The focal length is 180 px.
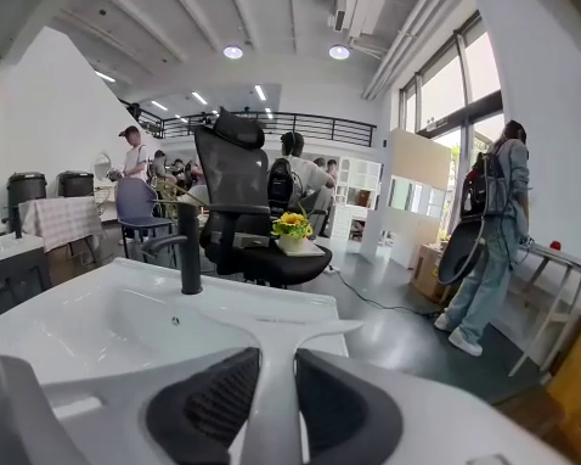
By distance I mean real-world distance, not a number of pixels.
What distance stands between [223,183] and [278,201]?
53.1 centimetres

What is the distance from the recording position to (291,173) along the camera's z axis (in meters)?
1.307

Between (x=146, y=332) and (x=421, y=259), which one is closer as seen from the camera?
(x=146, y=332)

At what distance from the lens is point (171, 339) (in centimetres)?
27.6

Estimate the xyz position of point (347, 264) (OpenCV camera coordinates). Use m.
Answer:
(0.775, 0.428, 2.430)

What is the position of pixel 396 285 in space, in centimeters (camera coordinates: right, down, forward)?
(120.1, 56.3, 185.5)

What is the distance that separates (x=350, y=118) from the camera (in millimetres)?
5440

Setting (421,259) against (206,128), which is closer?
(206,128)

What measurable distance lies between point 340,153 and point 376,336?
5.420 m

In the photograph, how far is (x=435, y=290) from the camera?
60.62 inches

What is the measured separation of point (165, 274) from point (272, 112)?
6.383 metres

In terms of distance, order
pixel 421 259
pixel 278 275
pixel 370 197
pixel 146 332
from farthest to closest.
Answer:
1. pixel 370 197
2. pixel 421 259
3. pixel 278 275
4. pixel 146 332

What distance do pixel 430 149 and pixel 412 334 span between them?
257.7 centimetres

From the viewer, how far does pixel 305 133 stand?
219.01 inches

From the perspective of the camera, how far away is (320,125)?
5524mm

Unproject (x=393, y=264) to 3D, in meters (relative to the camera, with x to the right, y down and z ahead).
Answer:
(1.601, 0.466, 2.638)

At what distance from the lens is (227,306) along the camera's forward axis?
0.326 meters

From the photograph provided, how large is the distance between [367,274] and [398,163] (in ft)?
5.136

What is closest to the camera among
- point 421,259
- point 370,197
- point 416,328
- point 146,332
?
point 146,332

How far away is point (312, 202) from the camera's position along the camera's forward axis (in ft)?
4.190

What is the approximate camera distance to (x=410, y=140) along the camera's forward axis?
225.6 cm

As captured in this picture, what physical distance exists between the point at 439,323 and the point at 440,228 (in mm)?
1977

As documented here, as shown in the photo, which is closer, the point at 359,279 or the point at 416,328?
the point at 416,328
